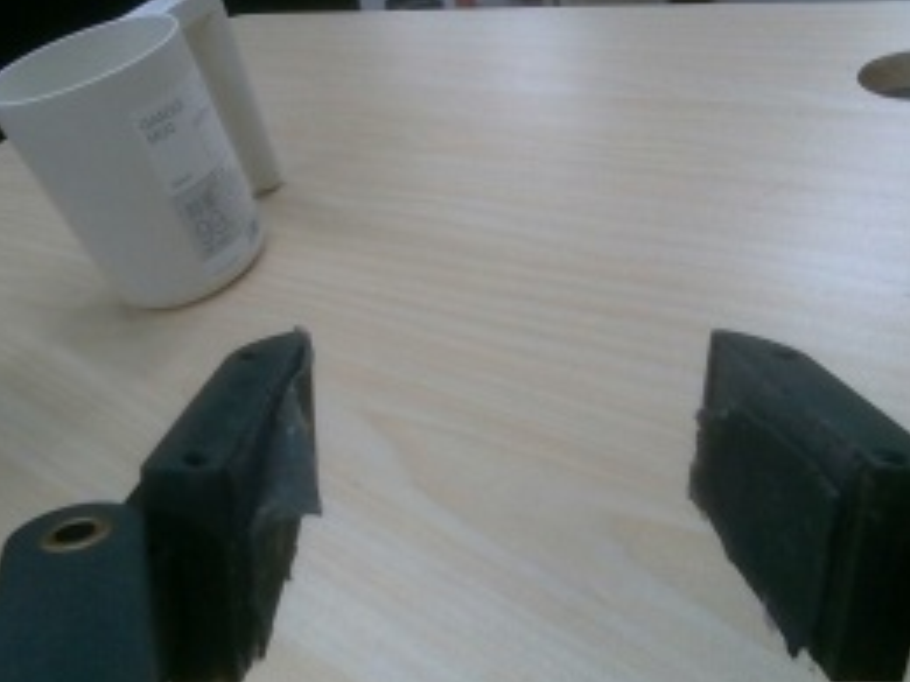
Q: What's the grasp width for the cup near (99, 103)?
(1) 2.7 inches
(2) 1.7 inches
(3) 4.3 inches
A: 1
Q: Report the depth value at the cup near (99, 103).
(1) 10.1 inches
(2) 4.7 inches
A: 1
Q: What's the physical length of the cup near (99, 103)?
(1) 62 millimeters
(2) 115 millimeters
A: 2
